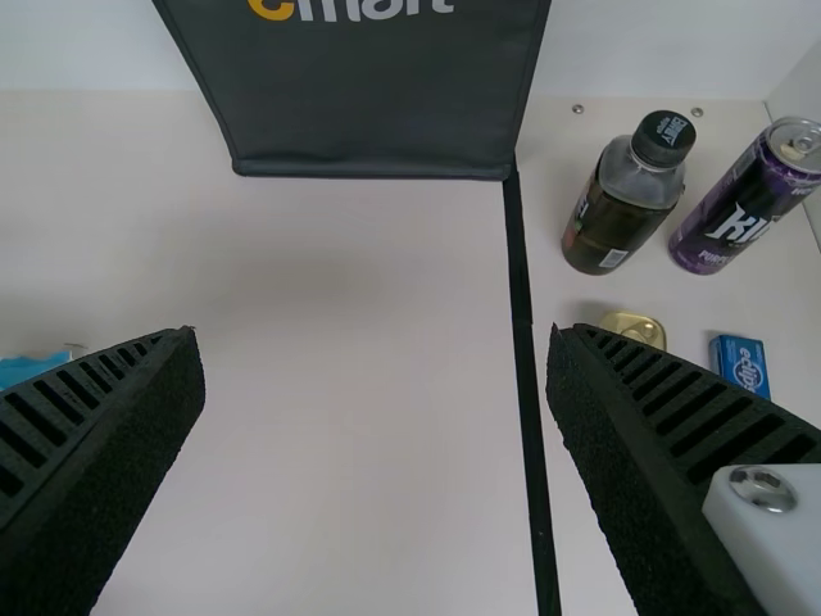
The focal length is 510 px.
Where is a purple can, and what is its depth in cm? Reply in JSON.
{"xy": [776, 172], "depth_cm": 36.6}
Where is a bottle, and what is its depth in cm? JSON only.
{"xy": [634, 186], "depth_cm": 38.4}
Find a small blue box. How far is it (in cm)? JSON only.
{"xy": [736, 358], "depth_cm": 43.2}
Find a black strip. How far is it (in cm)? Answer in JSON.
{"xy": [545, 571], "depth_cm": 38.9}
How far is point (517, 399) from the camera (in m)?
0.445
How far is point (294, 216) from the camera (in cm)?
52.3
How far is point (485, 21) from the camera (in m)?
0.387
